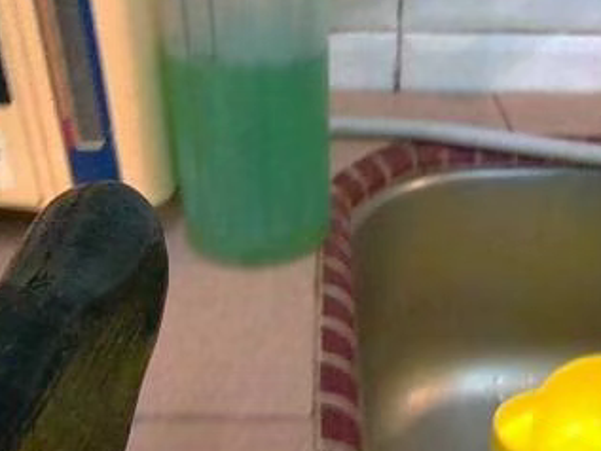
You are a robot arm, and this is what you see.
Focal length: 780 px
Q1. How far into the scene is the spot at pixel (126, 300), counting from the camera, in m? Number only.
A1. 0.083

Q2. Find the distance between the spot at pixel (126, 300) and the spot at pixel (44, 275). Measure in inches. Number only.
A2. 0.4

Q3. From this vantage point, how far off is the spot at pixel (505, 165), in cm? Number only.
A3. 39.0

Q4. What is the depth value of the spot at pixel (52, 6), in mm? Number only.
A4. 257

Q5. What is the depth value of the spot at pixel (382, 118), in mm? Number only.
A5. 430

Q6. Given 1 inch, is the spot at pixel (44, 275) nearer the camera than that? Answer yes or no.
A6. No.

